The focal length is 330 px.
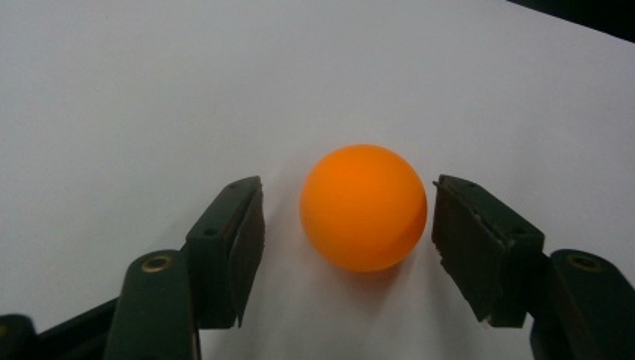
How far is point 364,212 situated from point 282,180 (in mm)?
51

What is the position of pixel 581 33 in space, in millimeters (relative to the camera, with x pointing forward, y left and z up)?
(223, -182, 101)

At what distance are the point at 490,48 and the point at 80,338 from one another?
9.24 inches

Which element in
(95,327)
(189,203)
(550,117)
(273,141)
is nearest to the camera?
(95,327)

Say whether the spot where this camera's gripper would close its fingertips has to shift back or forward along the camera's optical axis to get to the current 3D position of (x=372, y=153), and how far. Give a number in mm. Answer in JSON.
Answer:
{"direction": "back", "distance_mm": 18}

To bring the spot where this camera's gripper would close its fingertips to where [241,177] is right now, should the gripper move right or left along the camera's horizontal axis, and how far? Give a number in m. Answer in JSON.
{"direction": "left", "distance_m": 0.040}

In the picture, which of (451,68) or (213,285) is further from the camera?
(451,68)

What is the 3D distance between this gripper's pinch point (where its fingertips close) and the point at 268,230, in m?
0.030

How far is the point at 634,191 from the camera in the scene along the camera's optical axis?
149 millimetres

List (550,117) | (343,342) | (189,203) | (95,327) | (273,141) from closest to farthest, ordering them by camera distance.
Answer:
(95,327) < (343,342) < (189,203) < (273,141) < (550,117)

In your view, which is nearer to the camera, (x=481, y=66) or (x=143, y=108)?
(x=143, y=108)

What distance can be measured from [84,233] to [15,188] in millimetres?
33

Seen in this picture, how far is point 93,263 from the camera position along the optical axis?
0.343 ft

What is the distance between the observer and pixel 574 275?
60 millimetres

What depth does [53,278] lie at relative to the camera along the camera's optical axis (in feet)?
0.330

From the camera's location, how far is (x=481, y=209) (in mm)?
76

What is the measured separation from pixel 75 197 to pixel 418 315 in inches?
5.00

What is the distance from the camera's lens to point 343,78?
16.9 centimetres

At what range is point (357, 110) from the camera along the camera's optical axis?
157 millimetres

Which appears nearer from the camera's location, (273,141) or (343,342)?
(343,342)

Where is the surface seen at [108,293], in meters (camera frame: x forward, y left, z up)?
(0.100, 0.065, -0.035)

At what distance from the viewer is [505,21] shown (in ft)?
0.726

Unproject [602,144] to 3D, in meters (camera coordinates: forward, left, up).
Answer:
(0.164, -0.145, 0.018)

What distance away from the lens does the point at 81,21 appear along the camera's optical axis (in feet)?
0.561

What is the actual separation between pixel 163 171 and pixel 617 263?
181mm

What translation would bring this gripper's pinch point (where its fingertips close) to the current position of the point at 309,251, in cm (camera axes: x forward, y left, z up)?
(0.1, 1.3, -1.8)
